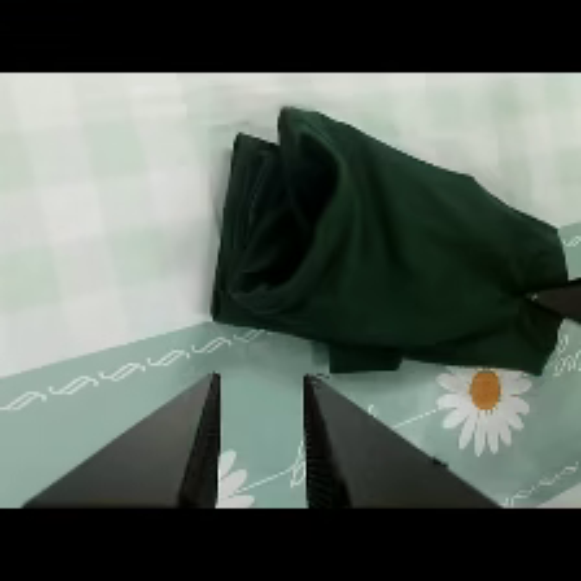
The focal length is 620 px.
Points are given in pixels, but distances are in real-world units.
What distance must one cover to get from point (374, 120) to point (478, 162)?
0.400 ft

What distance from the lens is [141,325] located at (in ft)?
1.439

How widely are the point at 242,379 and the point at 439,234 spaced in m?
0.201

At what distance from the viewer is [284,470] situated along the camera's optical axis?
48.7 centimetres

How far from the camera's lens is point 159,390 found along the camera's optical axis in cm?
44.3

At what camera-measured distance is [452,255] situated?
0.521 metres

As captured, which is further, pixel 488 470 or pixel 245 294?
pixel 488 470

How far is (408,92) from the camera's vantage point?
1.805 ft

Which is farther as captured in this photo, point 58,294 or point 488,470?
point 488,470

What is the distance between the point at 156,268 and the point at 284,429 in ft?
0.525

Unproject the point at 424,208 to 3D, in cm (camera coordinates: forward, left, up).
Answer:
(50.6, -12.5, 7.4)

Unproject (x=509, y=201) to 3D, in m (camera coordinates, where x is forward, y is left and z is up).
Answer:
(0.604, -0.232, 0.096)

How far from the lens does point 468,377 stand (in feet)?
1.892

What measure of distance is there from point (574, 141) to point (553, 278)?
0.173 metres

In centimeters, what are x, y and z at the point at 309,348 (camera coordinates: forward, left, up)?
(50.0, -3.2, -3.9)

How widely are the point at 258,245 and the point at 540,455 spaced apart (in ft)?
1.224

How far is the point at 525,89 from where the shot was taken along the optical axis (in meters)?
0.615

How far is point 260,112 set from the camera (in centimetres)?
48.5

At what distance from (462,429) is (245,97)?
0.350 meters

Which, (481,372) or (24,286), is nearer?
(24,286)

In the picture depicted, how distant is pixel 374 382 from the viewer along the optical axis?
1.733 ft
